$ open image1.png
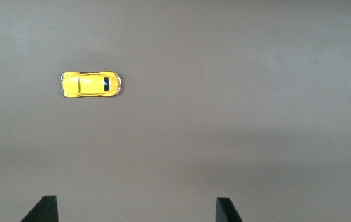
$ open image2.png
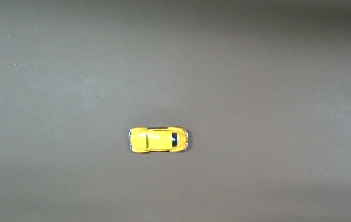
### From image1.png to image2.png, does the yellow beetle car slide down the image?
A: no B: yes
B

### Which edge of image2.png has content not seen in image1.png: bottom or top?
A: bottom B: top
B

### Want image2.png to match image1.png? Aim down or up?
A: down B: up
A

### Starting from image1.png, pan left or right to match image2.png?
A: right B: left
B

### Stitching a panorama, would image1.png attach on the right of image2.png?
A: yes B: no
A

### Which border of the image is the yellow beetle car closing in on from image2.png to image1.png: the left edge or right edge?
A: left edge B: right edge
A

